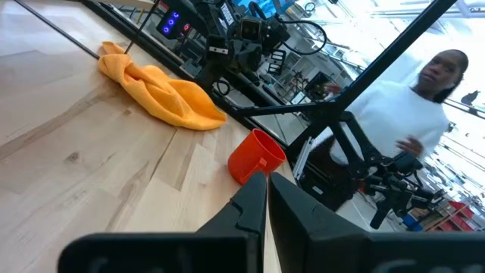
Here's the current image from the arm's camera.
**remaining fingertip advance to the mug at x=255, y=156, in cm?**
32.3 cm ahead.

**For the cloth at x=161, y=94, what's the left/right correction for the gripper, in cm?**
Looks like 16.1 cm left.

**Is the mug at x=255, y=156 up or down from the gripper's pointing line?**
The gripper should go down.

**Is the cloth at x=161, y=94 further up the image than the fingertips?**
Yes.

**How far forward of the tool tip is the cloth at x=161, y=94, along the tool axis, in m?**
About 0.342 m along the axis.

